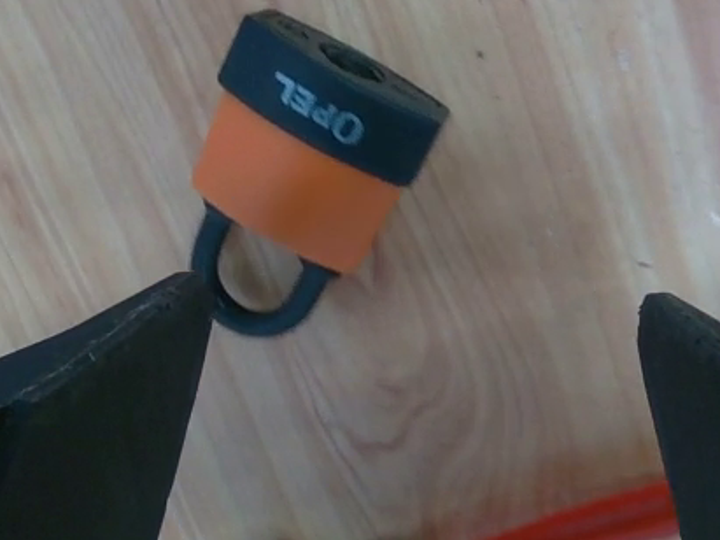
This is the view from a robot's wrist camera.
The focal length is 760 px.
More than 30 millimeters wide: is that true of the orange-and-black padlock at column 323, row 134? yes
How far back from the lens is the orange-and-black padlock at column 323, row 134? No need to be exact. 15 centimeters
